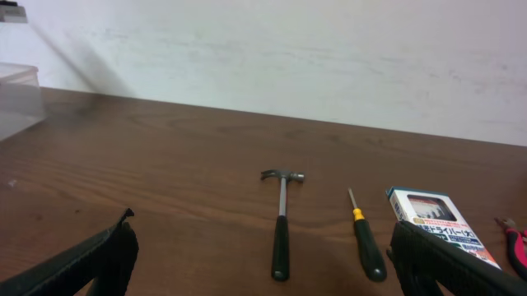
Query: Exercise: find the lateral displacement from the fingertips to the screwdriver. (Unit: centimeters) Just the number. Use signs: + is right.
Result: +11.6
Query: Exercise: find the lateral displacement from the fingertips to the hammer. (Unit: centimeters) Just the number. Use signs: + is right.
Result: +2.1
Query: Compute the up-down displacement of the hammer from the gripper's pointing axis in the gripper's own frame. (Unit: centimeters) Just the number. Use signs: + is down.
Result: +14.9
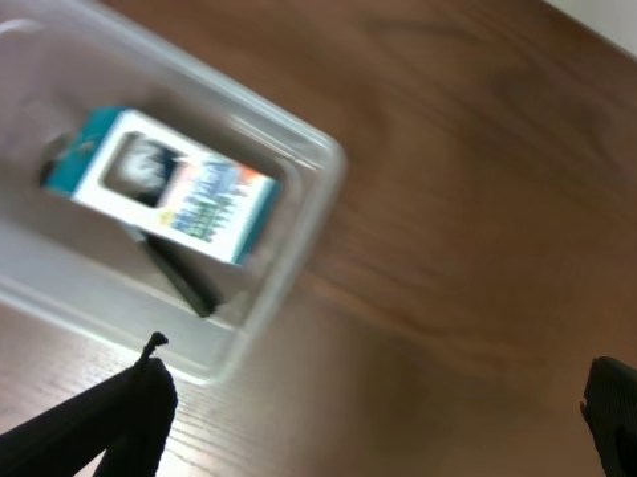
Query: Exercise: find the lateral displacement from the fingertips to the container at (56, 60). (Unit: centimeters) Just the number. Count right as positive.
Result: -26.1
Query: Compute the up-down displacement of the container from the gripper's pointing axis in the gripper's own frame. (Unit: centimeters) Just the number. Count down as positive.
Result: -5.8
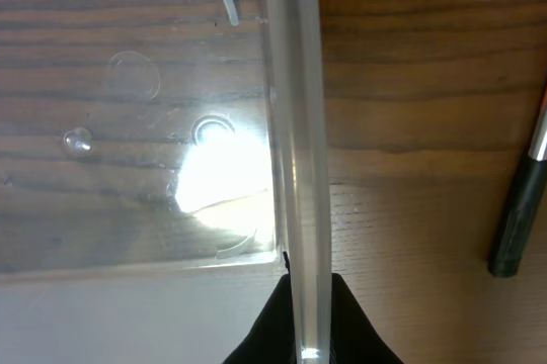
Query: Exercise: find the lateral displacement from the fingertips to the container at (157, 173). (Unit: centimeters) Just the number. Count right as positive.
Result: -7.3
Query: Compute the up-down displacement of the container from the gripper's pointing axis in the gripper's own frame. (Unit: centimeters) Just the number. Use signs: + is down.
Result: -0.9
